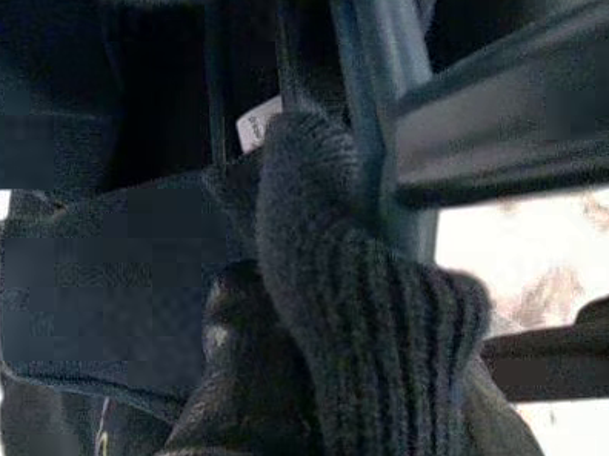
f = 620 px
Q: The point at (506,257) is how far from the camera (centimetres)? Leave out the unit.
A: 95.5
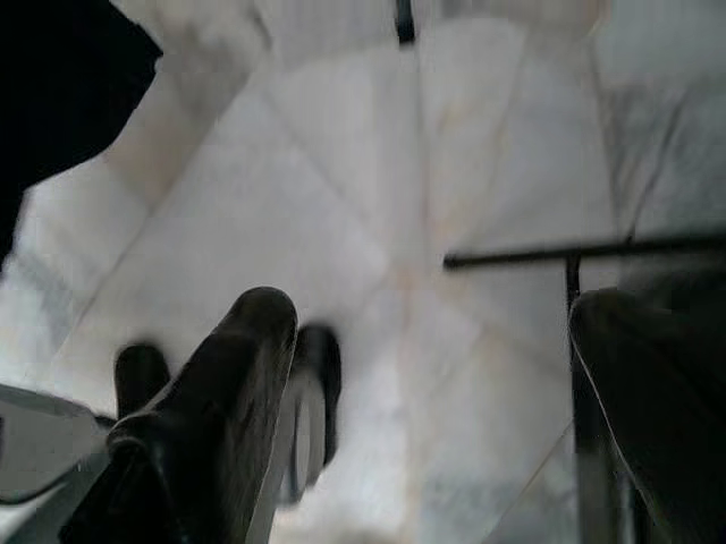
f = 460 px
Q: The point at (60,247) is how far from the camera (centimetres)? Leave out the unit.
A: 66.1
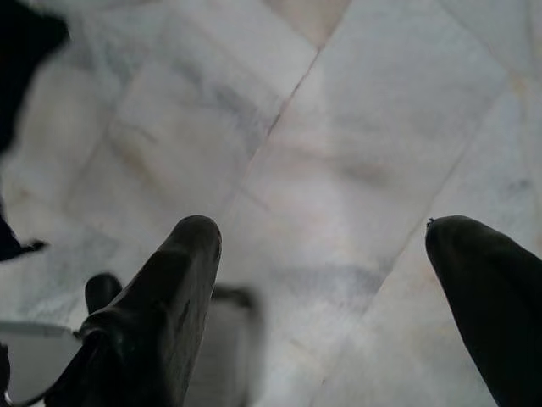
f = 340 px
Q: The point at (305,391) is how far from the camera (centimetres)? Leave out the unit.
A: 62.8
